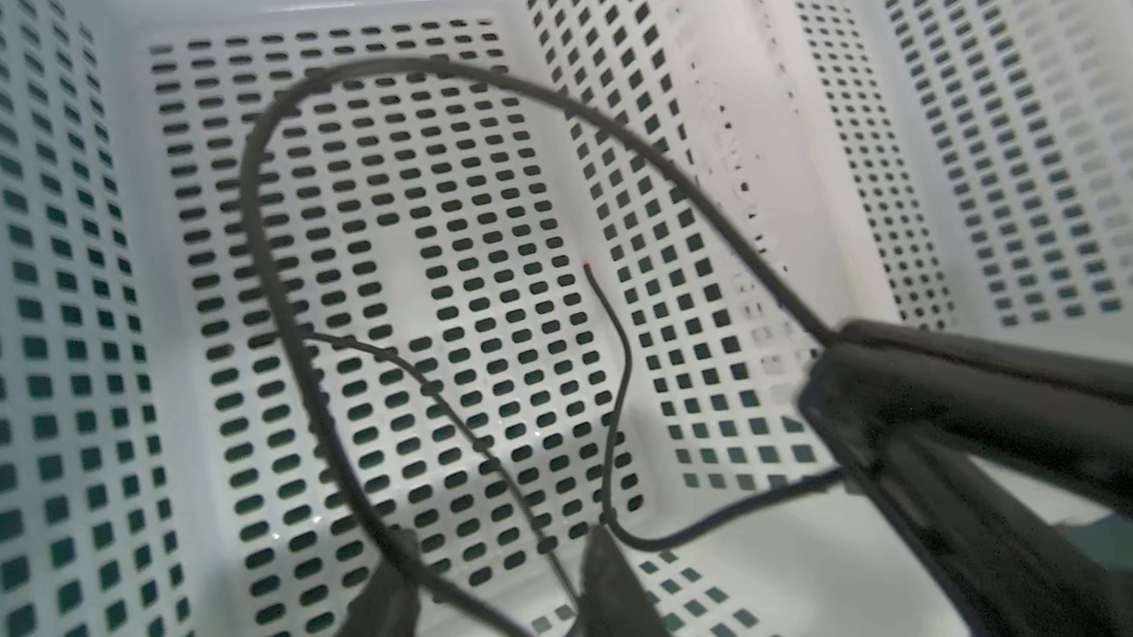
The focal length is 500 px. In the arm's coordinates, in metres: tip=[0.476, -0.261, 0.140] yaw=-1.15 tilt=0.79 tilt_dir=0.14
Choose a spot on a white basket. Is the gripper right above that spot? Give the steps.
White basket: pixel (87, 554)
Spot straight below the gripper: (412, 493)
Offset right in the picture ~ -0.094 m
Offset up in the picture ~ -0.007 m
Picture right, in the arm's axes = (cos(yaw), sin(yaw)) = (cos(-1.15), sin(-1.15)) = (0.408, -0.913)
Picture up, in the arm's axes = (-sin(yaw), cos(yaw)) = (0.913, 0.408)
Move = offset right * picture right + offset up * picture up = -0.094 * (0.408, -0.913) + (-0.007) * (0.913, 0.408) = (-0.045, 0.083) m
New position = tip + move = (0.476, -0.261) + (-0.045, 0.083) = (0.431, -0.178) m
Distance to move = sqrt((-0.045)**2 + 0.083**2) = 0.094 m
Lined up (within 0.02 m)? 0.094 >= 0.02, so no
